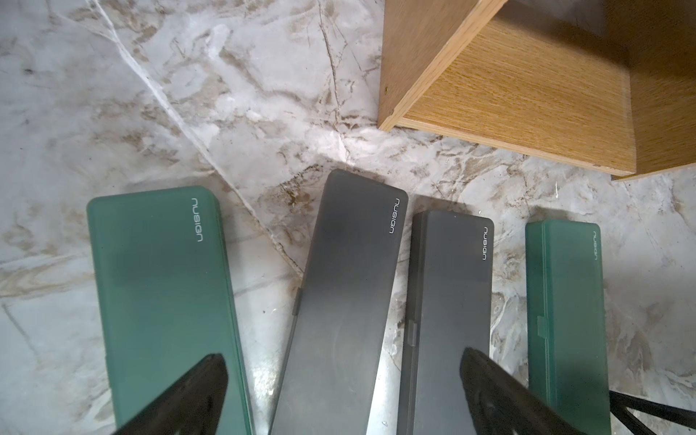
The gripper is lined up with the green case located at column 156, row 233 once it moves 4.7in left and 0.6in up.
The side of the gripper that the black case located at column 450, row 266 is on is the right.
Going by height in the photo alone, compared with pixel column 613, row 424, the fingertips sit higher.
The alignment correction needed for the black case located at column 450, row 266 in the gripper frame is 3.5in right and 1.3in down.
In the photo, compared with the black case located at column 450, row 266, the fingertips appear lower.
